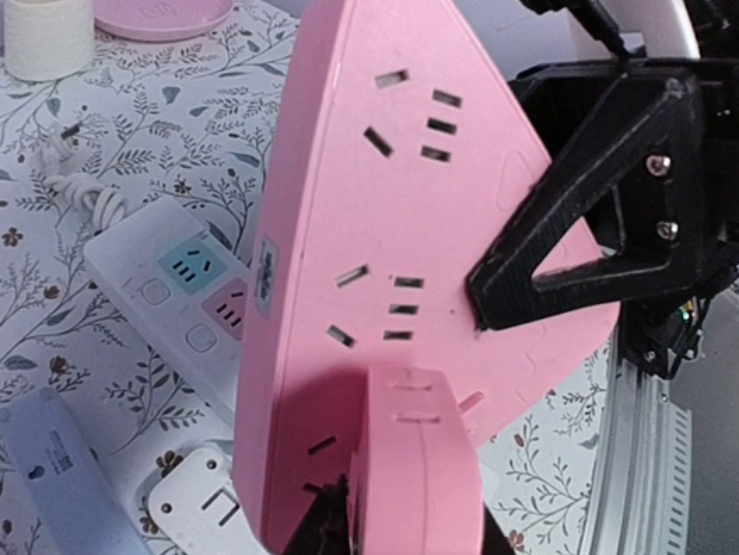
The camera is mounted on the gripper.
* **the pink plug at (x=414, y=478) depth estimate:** 6.4 cm
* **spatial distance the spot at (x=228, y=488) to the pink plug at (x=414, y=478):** 21.0 cm
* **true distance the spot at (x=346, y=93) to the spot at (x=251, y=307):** 5.4 cm
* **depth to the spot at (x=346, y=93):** 8.8 cm
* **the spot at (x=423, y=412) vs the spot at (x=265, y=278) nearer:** the spot at (x=423, y=412)
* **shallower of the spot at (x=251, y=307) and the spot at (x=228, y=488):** the spot at (x=251, y=307)
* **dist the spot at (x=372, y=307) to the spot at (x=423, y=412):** 2.9 cm
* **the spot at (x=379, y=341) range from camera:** 10.7 cm
